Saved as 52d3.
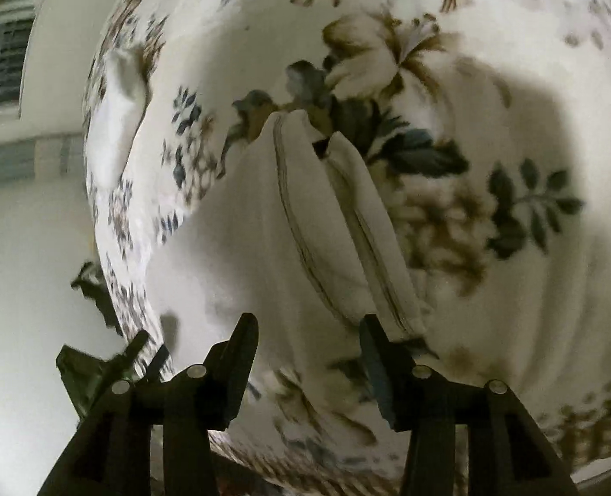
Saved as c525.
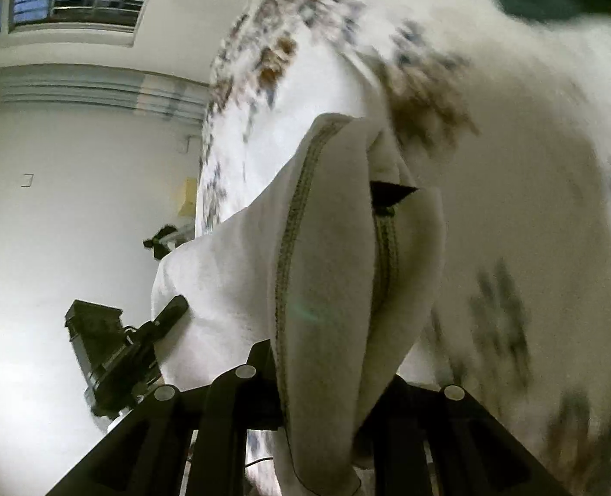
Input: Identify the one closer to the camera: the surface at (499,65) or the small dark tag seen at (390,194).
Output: the small dark tag seen at (390,194)
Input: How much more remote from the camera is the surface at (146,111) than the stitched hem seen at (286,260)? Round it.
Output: 51 inches
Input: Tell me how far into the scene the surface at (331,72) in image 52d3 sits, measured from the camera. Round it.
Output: 8 inches
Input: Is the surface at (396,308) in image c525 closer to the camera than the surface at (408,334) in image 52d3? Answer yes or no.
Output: yes
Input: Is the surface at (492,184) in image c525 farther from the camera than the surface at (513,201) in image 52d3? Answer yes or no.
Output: yes
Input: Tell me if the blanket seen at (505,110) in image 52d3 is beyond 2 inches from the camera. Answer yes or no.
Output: yes
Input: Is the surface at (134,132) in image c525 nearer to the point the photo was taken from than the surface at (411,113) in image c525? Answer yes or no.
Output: no
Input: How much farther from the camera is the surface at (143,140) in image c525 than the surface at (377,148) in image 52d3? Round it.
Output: 54 inches
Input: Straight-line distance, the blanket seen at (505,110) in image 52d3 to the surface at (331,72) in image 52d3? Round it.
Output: 6 inches
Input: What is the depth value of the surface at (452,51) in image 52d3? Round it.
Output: 5 inches
